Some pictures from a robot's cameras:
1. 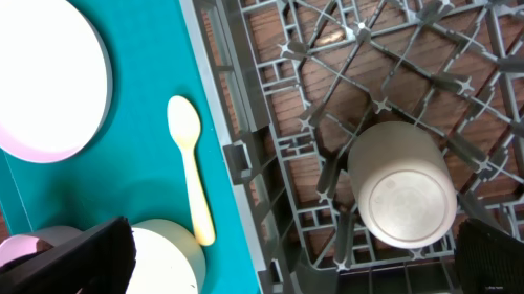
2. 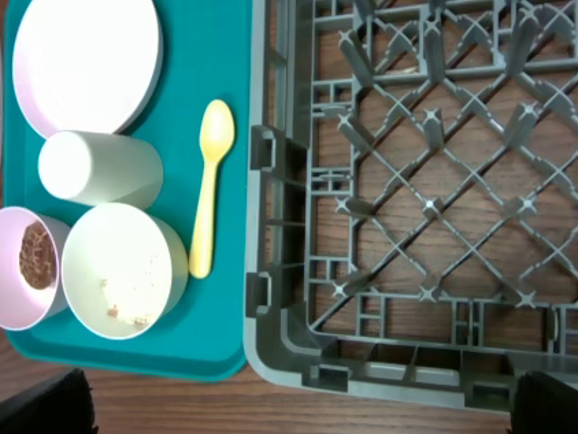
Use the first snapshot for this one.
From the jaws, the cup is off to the right as seen in the photo.
